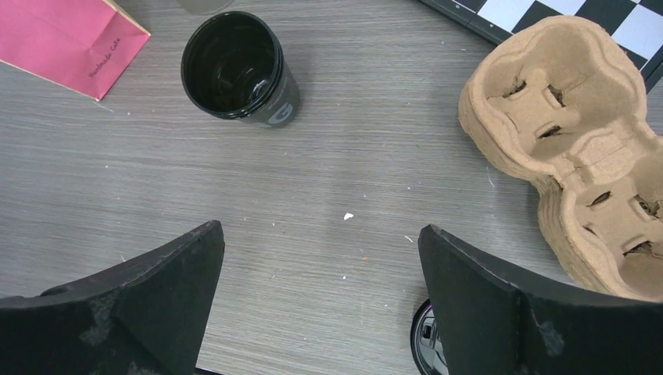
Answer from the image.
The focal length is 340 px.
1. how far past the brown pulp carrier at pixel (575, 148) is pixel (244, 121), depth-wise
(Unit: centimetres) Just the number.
6
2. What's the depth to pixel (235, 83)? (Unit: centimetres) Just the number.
33
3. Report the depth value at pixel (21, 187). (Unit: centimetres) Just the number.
46
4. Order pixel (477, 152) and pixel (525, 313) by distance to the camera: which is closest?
pixel (525, 313)
